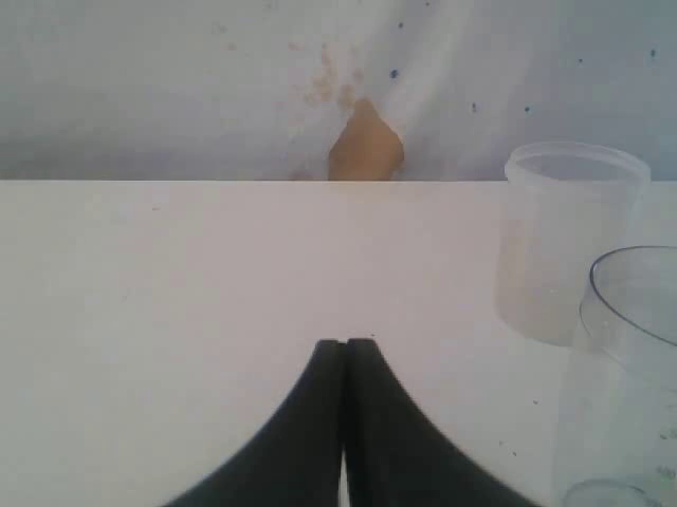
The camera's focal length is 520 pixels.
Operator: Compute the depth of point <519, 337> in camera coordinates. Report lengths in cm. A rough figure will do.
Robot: 42 centimeters
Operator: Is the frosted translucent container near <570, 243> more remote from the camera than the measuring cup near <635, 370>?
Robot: yes
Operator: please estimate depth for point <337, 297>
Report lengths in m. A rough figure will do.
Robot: 0.46 meters
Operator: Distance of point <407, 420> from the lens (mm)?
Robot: 84 millimeters
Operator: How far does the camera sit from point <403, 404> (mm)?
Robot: 91 millimeters
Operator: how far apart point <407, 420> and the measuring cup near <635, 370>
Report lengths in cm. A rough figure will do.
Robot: 18 centimeters
